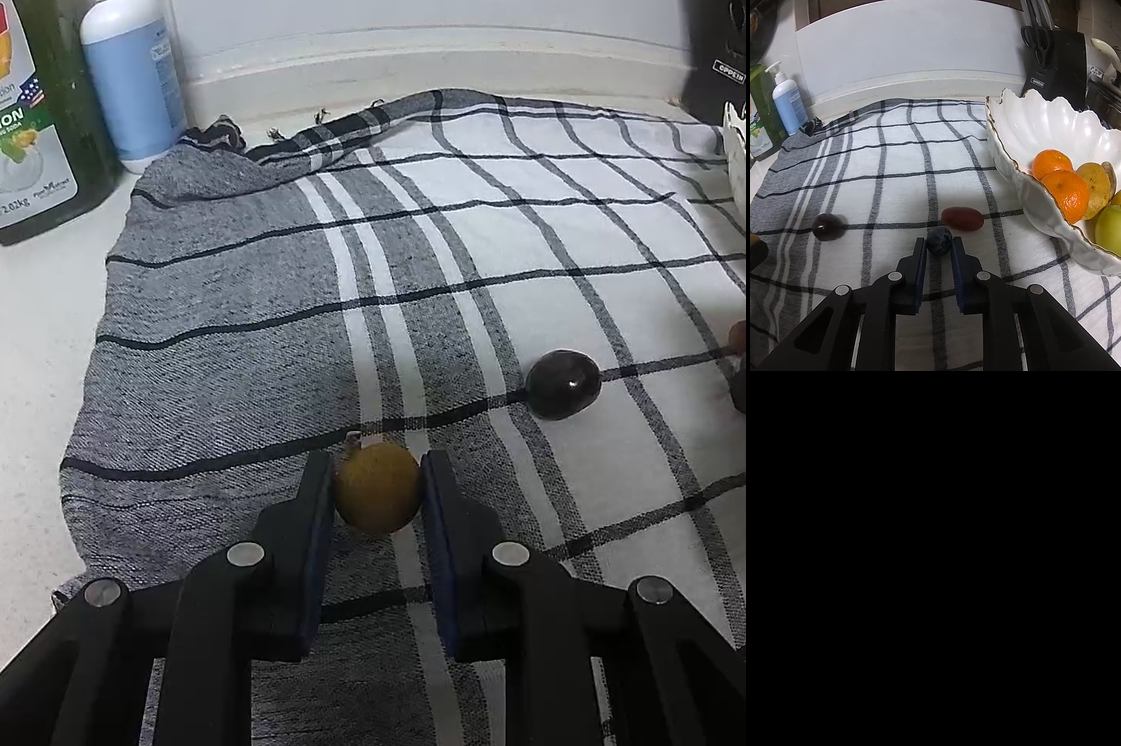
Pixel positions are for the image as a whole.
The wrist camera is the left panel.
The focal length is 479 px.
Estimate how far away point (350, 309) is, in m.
0.209
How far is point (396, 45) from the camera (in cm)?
34.6
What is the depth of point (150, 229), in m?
0.246
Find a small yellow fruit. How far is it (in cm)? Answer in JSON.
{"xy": [377, 488], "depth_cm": 10.6}
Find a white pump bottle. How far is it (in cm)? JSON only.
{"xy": [125, 64], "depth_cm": 24.2}
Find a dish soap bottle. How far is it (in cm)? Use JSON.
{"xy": [0, 87], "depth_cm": 18.9}
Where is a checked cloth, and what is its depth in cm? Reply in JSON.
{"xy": [459, 250], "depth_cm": 23.4}
